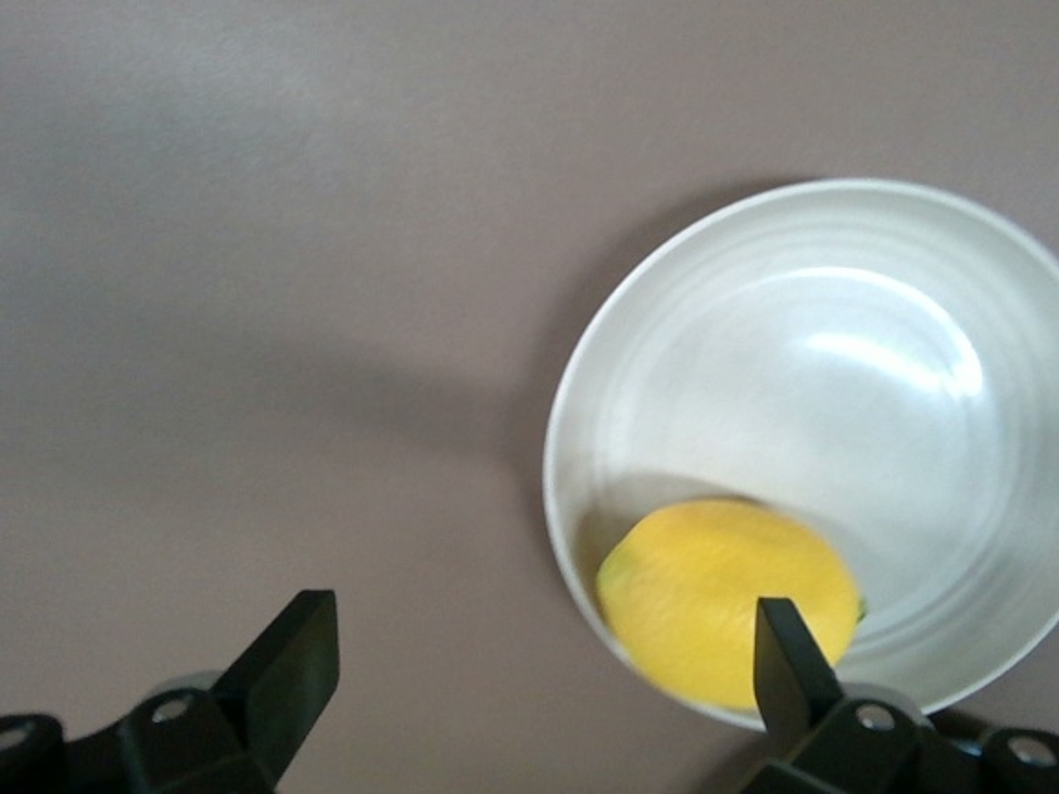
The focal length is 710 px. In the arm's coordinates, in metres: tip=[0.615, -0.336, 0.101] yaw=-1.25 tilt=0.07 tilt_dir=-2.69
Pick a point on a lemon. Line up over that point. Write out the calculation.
Lemon: pixel (726, 598)
Spot straight below the gripper: (559, 507)
Error right in the picture ≈ 0.051 m
Error up in the picture ≈ -0.017 m
Picture right, in the arm's axes = (cos(yaw), sin(yaw)) = (cos(-1.25), sin(-1.25)) = (0.315, -0.949)
Picture up, in the arm's axes = (-sin(yaw), cos(yaw)) = (0.949, 0.315)
Move = error right × picture right + error up × picture up = 0.051 × (0.315, -0.949) + (-0.017) × (0.949, 0.315) = (0.000, -0.054) m
Target = tip + move = (0.615, -0.336) + (0.000, -0.054) = (0.615, -0.390) m
Length of the move = √(0.000² + (-0.054)²) = 0.054 m
Lined up before the move (within 0.02 m)? 0.054 ≥ 0.02, so no
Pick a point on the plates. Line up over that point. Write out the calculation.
Plates: pixel (1026, 352)
Spot straight below the gripper: (559, 507)
Error right in the picture ≈ 0.166 m
Error up in the picture ≈ 0.048 m
Picture right, in the arm's axes = (cos(yaw), sin(yaw)) = (cos(-1.25), sin(-1.25)) = (0.315, -0.949)
Picture up, in the arm's axes = (-sin(yaw), cos(yaw)) = (0.949, 0.315)
Move = error right × picture right + error up × picture up = 0.166 × (0.315, -0.949) + 0.048 × (0.949, 0.315) = (0.098, -0.142) m
Target = tip + move = (0.615, -0.336) + (0.098, -0.142) = (0.713, -0.478) m
Length of the move = √(0.098² + (-0.142)²) = 0.173 m
Lined up before the move (within 0.02 m)? 0.173 ≥ 0.02, so no
